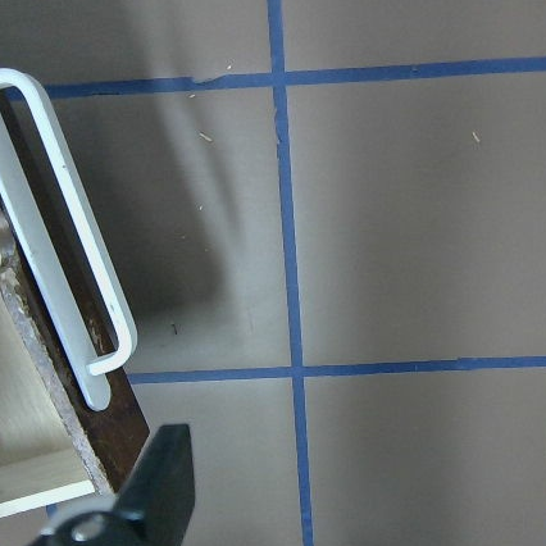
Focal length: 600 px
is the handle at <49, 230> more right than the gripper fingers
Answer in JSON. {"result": false}
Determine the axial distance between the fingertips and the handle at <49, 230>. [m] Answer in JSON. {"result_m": 0.168}
